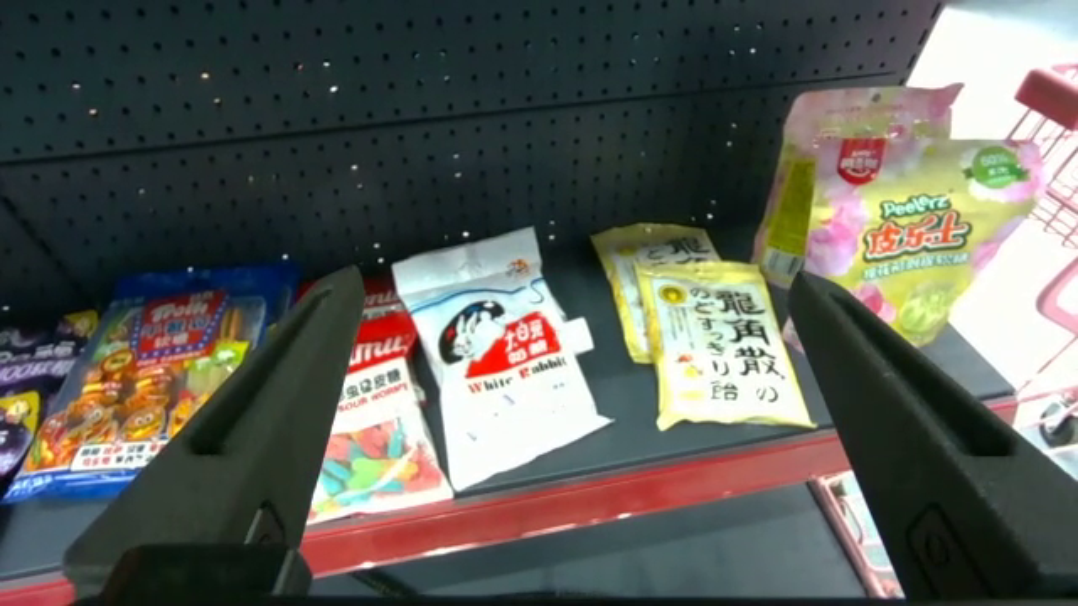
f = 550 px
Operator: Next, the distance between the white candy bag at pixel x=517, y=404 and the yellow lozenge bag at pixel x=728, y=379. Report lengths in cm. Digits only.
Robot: 18.7
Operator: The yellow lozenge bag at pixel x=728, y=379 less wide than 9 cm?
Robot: No
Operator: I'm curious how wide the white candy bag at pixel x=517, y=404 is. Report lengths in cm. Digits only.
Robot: 12.6
